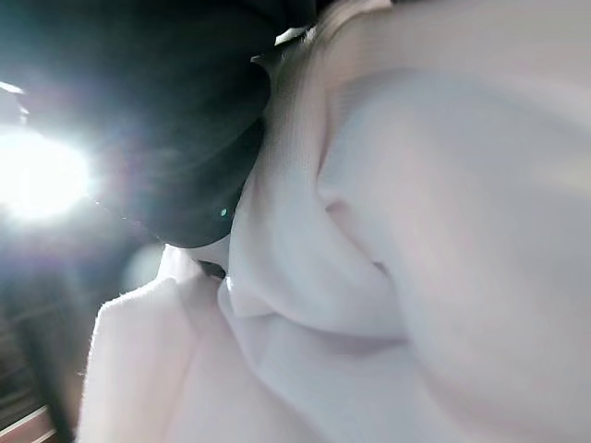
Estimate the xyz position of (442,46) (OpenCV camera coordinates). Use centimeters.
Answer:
(3.6, -4.2, 6.5)

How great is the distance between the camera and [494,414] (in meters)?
0.062

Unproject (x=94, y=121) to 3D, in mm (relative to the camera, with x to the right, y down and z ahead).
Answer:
(-38, -23, 58)

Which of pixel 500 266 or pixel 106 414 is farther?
pixel 106 414

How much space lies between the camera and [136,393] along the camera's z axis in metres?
0.086

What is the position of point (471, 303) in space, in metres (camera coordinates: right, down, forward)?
(0.040, 0.014, 0.063)

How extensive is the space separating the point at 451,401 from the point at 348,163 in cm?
5.8

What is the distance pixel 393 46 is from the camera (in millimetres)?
68

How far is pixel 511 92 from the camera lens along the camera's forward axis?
0.200ft

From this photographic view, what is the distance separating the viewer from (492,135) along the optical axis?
6.2 cm

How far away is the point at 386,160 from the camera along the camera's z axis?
0.065 m

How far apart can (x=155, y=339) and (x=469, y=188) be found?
9.2 cm

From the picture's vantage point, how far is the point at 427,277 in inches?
2.61

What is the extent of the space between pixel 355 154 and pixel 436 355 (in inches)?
1.94

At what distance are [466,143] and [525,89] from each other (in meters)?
0.015

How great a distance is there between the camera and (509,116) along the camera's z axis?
0.061 metres

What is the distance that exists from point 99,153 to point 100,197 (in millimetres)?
13

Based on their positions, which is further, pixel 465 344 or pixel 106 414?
pixel 106 414

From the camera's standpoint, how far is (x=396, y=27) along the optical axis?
68mm

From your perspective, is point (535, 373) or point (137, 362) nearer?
point (535, 373)

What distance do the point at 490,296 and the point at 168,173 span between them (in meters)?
0.075
